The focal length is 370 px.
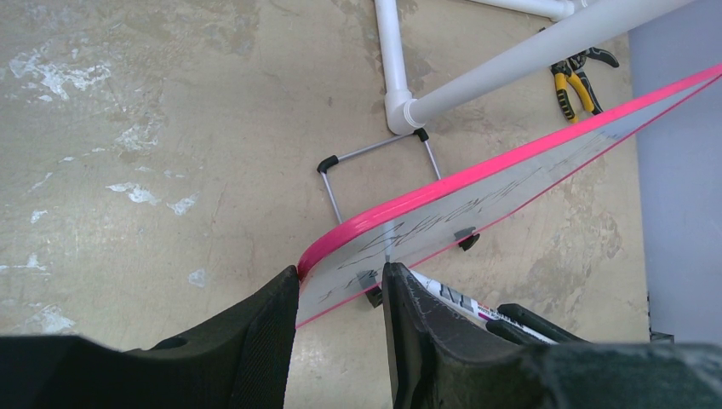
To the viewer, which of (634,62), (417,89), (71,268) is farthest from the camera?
(634,62)

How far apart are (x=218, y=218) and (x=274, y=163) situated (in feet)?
0.26

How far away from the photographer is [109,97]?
324 millimetres

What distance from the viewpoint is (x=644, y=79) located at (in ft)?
2.42

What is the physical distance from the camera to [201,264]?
0.35 meters

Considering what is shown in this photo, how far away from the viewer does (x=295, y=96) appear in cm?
40.1

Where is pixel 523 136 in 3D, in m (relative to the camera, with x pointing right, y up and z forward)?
(0.239, 0.109, 0.558)

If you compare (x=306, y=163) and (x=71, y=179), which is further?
(x=306, y=163)

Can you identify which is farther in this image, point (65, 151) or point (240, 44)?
point (240, 44)

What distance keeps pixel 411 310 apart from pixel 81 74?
0.37 m

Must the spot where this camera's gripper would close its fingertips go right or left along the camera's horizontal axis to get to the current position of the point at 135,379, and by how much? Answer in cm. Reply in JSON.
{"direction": "left", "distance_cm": 2.0}

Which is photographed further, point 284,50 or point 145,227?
point 284,50

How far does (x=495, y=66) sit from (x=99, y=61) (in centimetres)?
34.5

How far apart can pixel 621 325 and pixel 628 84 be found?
17.87 inches

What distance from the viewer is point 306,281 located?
0.15 m

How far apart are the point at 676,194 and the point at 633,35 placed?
34.5cm

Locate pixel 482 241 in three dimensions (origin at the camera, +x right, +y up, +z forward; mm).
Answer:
(160, -47, 507)

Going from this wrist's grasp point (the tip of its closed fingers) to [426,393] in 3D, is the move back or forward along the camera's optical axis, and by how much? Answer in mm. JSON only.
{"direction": "back", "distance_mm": 78}

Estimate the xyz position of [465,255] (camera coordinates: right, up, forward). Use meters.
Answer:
(0.132, -0.064, 0.491)

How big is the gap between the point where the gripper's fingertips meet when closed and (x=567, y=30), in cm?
22.3

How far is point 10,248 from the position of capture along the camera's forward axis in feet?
0.94

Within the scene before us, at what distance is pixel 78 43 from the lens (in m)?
0.32

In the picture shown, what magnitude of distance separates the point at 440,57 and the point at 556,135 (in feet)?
1.20

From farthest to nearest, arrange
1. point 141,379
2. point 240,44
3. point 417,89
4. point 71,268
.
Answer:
point 417,89
point 240,44
point 71,268
point 141,379

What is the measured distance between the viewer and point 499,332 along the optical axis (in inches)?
8.45

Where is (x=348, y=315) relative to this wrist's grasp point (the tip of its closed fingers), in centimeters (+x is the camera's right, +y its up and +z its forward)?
(-1.2, -9.7, 26.2)

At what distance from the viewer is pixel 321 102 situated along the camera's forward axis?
414mm
